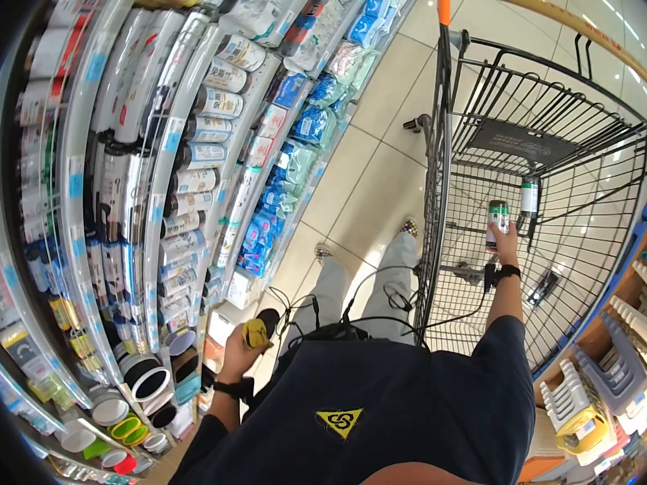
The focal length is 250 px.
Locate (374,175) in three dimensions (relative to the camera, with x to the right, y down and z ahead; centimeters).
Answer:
(25.0, -32.7, 117.2)

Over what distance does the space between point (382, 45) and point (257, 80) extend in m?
0.684

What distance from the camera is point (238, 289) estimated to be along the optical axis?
128.7 cm

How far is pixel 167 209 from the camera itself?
600mm

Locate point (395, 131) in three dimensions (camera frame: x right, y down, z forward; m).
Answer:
(0.338, -0.530, 1.071)

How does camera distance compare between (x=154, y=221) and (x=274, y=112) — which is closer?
(x=154, y=221)

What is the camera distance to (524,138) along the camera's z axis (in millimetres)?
384

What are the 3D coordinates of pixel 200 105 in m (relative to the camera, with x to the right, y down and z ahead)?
(-0.313, -0.334, 0.495)

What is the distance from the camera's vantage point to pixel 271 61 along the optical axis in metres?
0.567

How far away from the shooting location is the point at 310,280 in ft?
4.710

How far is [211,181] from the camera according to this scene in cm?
69.2

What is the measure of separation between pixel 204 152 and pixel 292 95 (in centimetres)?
39.5

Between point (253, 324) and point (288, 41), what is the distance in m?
0.843

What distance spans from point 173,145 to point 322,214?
101.4 centimetres

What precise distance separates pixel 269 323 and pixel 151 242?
41.0 cm

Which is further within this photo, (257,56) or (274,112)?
(274,112)

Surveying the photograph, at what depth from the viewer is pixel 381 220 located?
1.194 meters

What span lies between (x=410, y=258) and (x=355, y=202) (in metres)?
0.402

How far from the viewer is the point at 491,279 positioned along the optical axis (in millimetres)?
514

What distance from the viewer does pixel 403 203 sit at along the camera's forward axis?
1.149 m
